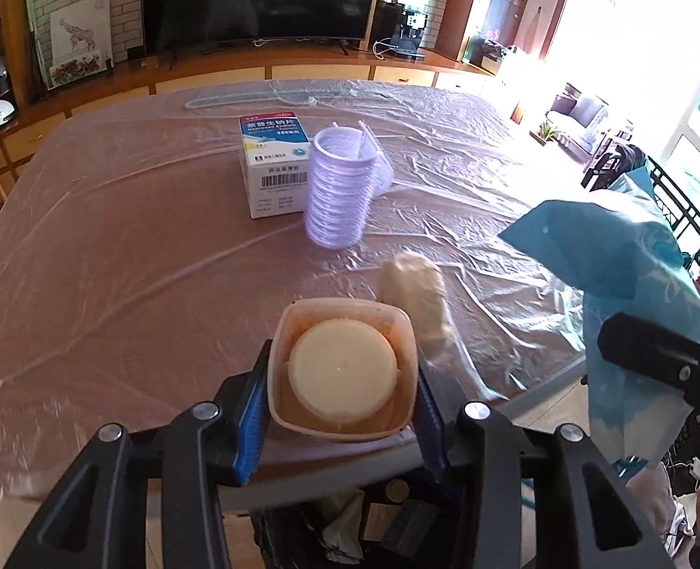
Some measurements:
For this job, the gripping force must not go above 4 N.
The black trash bin at column 369, row 527 is it farther from camera than the crumpled beige wrapper at column 414, row 291? Reply YES or NO.
Answer: YES
What depth would a depth sensor at the camera report for the TV cabinet at column 262, row 67, in meters? No need to be exact.
Answer: 1.30 metres
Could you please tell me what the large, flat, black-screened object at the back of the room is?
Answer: A television
Let me know the depth of the greasy square plastic food container at column 342, row 366. In meters, please. No need to be exact.
Answer: 0.10 metres
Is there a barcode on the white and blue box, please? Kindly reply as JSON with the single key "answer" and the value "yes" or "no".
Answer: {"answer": "yes"}
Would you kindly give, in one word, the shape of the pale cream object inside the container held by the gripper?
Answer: Round
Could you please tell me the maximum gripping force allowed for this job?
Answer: The maximum gripping force allowed is 4 N.
